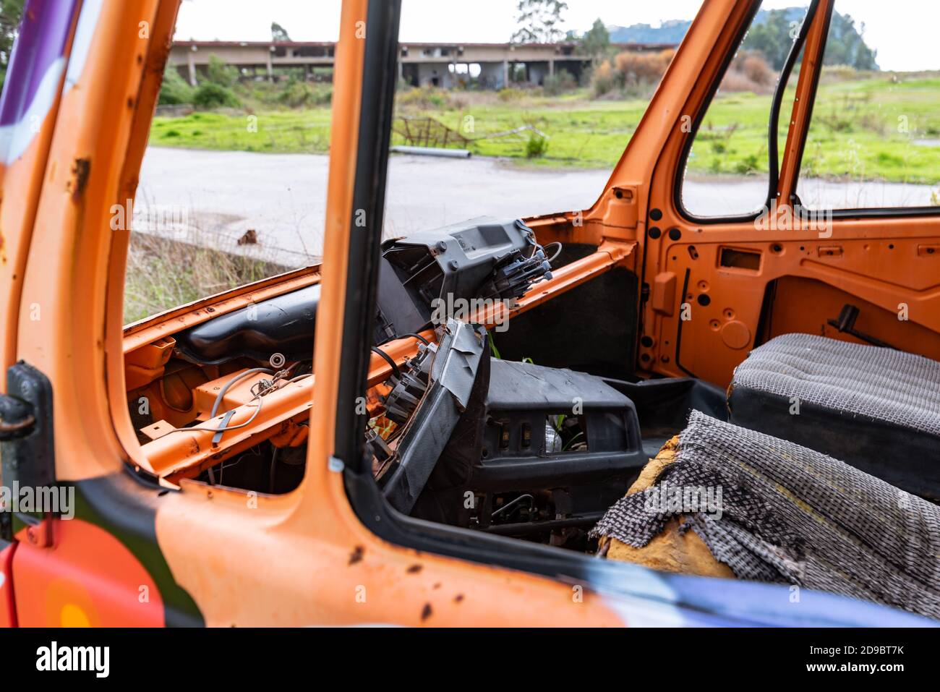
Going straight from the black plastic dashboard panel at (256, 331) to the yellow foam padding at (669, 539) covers 3.5 ft.
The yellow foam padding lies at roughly 5.6 ft from the camera.
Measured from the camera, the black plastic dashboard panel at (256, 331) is 7.9 ft away.
